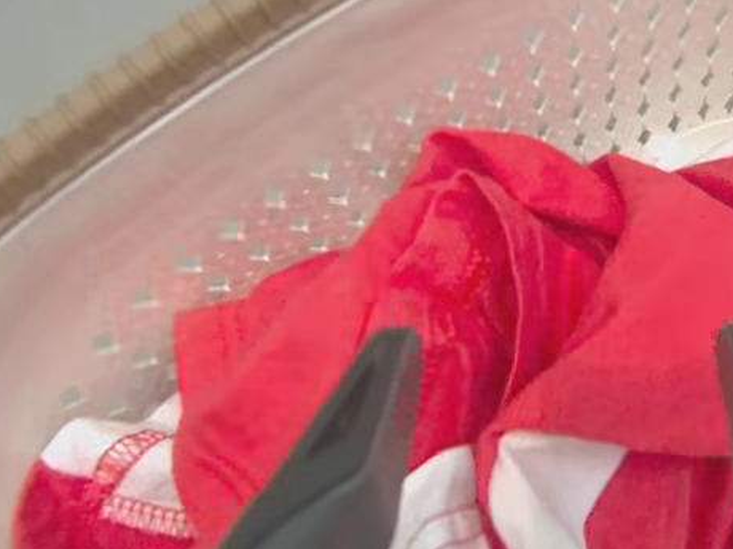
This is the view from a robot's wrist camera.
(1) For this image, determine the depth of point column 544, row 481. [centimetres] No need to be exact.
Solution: 14 centimetres, roughly.
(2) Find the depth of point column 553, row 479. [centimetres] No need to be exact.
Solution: I'd estimate 14 centimetres.
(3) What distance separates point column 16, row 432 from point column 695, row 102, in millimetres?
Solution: I'd say 198 millimetres.
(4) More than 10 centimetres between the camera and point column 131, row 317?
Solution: yes
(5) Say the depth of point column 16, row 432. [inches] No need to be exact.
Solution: Close to 8 inches.
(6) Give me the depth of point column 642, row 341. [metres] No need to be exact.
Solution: 0.14 metres from the camera.
